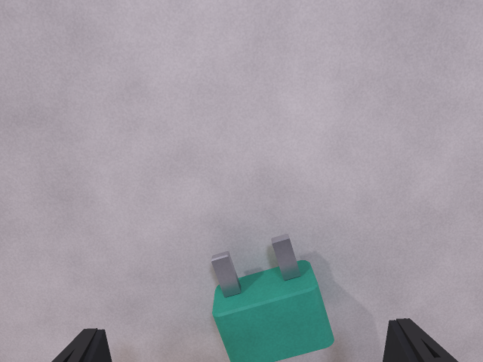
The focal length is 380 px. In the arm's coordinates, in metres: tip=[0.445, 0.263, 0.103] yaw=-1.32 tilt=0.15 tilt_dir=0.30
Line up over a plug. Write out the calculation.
Plug: pixel (270, 308)
Spot straight below the gripper: (245, 262)
Offset right in the image ~ 0.008 m
Offset up in the image ~ -0.006 m
Image right, in the arm's axes = (cos(yaw), sin(yaw)) = (cos(-1.32), sin(-1.32)) = (0.248, -0.969)
Image up, in the arm's axes = (-sin(yaw), cos(yaw)) = (0.969, 0.248)
Move = offset right * image right + offset up * image up = 0.008 * (0.248, -0.969) + (-0.006) * (0.969, 0.248) = (-0.004, -0.009) m
Target = tip + move = (0.445, 0.263) + (-0.004, -0.009) = (0.441, 0.254) m
Length of the move = sqrt((-0.004)**2 + (-0.009)**2) = 0.010 m
Already lined up (within 0.02 m)? 0.010 < 0.02, so yes
